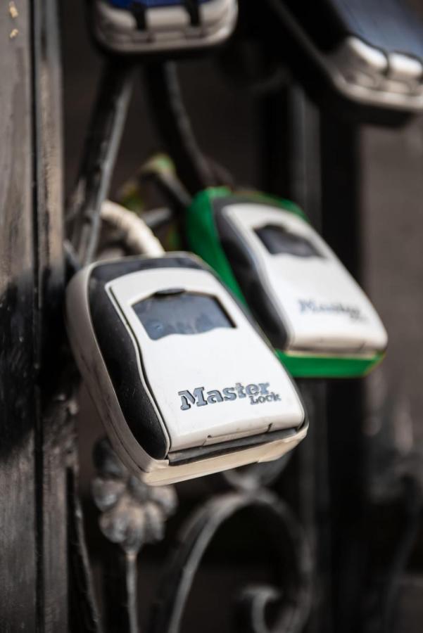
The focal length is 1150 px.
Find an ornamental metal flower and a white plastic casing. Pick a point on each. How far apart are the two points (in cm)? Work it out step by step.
Ornamental metal flower: at (129, 503), depth ≈ 57.2 cm
White plastic casing: at (186, 373), depth ≈ 46.7 cm
Offset across the image ≈ 7.6 cm
Depth offset = 57.2 - 46.7 = 10.5 cm
Straight-line distance = √(offset across the image² + depth offset²) = √(7.6² + 10.5²) = 13.0 cm
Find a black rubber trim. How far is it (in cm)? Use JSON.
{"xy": [125, 349], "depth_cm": 46.9}
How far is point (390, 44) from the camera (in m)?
0.574
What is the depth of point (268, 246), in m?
0.585
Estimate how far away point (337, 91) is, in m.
0.578
